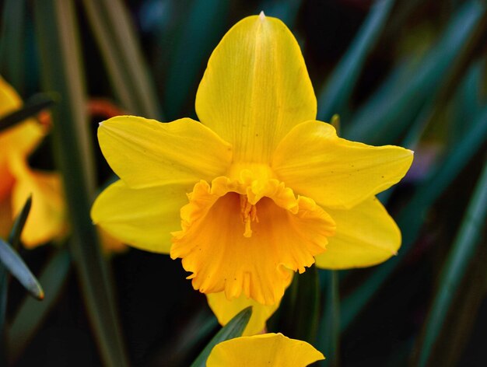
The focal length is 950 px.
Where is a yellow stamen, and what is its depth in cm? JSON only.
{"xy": [247, 215], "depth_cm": 25.4}
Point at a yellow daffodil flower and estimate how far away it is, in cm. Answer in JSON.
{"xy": [250, 176], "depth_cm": 25.1}
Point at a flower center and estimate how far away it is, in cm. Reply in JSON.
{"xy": [248, 237], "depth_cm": 25.6}
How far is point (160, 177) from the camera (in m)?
0.252
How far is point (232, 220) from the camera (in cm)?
26.3
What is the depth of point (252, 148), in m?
0.255
